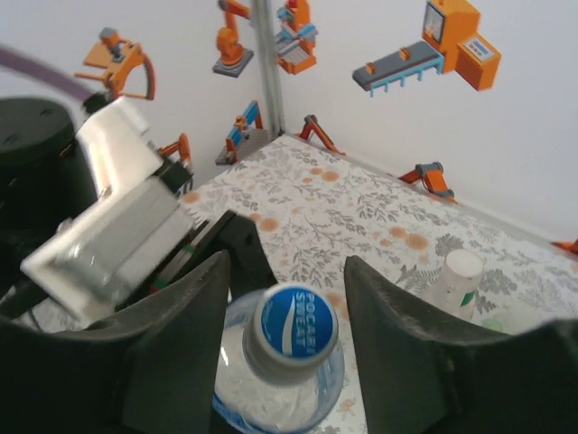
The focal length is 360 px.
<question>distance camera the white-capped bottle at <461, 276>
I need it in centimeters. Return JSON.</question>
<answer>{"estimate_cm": 37.2}</answer>
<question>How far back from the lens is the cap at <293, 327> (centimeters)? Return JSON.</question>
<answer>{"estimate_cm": 11.4}</answer>
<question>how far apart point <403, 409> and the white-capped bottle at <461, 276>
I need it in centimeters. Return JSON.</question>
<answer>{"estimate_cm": 33.7}</answer>
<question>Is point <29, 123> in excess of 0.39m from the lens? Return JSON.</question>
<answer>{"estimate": false}</answer>
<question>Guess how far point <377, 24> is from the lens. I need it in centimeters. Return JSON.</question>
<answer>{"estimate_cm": 67.7}</answer>
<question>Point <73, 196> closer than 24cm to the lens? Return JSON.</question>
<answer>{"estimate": true}</answer>
